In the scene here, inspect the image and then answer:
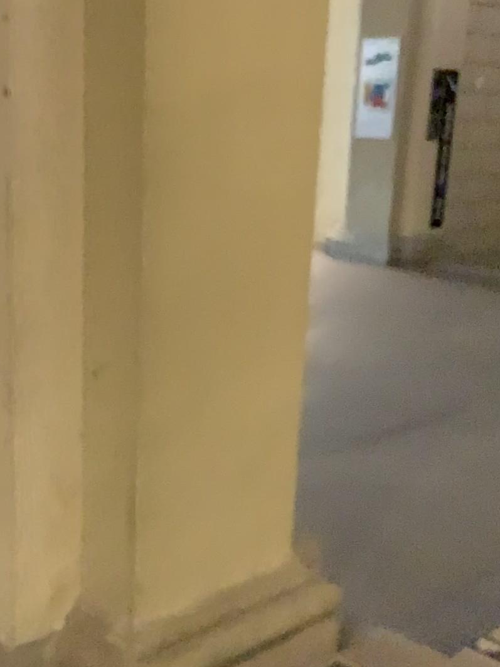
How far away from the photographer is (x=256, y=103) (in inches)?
86.2

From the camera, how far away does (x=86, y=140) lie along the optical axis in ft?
6.78

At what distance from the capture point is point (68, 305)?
2.16 m

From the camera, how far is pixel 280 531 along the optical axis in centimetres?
252

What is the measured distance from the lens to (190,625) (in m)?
2.28

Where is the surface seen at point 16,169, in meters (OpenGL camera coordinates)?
(-0.45, 0.32, -1.97)

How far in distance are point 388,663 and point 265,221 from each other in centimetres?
119

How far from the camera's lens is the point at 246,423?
235 centimetres

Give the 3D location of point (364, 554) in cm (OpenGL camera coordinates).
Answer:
(37, -72, -333)

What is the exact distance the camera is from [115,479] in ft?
7.00

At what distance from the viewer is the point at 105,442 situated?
2126mm

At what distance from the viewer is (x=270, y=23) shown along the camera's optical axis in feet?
7.13

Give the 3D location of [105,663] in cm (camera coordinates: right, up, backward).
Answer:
(-31, -70, -213)
